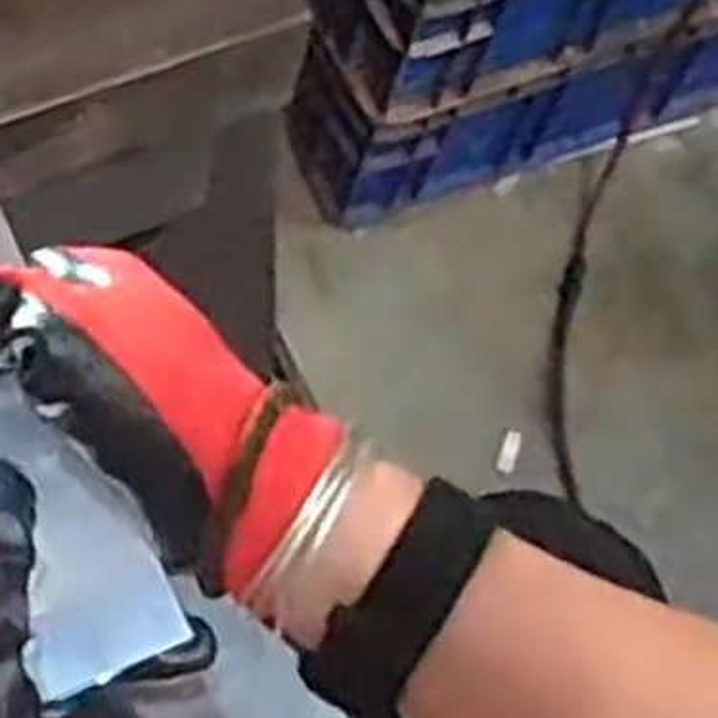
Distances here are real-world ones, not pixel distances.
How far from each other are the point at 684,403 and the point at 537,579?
0.900 m

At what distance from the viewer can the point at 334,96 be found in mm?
1216

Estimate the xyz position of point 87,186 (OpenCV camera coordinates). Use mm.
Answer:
(-115, -73, 641)

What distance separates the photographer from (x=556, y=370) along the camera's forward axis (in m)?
1.286

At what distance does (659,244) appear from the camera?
51.61 inches

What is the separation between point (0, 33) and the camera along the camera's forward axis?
0.556m

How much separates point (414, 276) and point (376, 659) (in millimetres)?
907

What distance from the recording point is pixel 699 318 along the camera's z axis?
1303 mm

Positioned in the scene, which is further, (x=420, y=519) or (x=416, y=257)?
(x=416, y=257)

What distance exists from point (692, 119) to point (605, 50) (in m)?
0.218

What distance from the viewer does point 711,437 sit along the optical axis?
4.174 feet

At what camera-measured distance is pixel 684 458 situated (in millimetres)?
1262

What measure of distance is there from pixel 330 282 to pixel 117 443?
2.903ft

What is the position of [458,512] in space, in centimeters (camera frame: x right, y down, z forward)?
(2.6, 4.0, 41.4)

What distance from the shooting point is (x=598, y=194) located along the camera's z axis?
4.414ft

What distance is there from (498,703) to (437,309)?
2.977ft

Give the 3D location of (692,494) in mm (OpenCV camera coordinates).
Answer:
(260, 106, 1253)

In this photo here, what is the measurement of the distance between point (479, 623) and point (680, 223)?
975 mm

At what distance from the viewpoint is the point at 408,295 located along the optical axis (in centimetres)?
129.7
